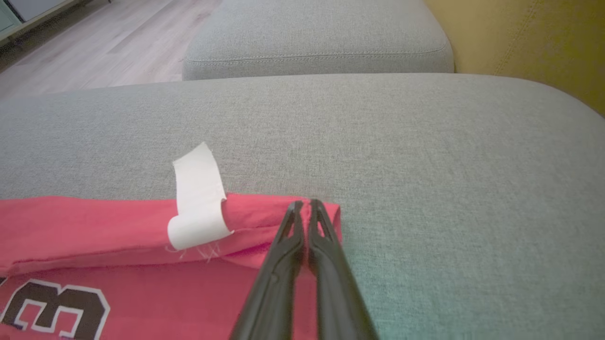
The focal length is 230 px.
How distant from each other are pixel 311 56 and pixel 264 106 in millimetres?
228

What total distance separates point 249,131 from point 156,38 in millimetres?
1715

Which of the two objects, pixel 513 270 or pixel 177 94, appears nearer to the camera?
pixel 513 270

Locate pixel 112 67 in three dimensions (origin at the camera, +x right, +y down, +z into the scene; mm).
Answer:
(-1034, -659, 1221)

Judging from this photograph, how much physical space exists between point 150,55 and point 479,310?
66.80 inches

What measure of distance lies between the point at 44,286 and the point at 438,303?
0.25 metres

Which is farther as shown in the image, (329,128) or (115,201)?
(329,128)

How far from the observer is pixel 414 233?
15.8 centimetres

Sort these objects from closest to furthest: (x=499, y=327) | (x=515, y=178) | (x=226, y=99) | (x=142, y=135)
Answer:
(x=499, y=327)
(x=515, y=178)
(x=142, y=135)
(x=226, y=99)

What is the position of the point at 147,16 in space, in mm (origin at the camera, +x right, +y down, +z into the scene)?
(-1186, -1324, 1715)

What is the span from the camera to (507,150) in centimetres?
20.1

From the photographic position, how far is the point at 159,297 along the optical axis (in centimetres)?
13.9

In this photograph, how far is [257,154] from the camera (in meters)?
0.21

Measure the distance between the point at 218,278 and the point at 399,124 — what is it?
20.5 cm

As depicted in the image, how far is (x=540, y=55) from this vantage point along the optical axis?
1.100ft

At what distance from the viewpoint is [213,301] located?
13.6cm

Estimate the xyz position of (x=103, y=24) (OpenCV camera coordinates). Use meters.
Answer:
(-1.549, -1.278, 1.715)

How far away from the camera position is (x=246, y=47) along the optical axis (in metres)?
0.43

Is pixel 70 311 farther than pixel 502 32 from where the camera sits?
No

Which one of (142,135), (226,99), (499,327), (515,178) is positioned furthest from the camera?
(226,99)

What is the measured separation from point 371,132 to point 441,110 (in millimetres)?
87

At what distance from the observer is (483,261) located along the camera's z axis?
0.14 meters

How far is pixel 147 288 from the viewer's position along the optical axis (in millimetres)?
143
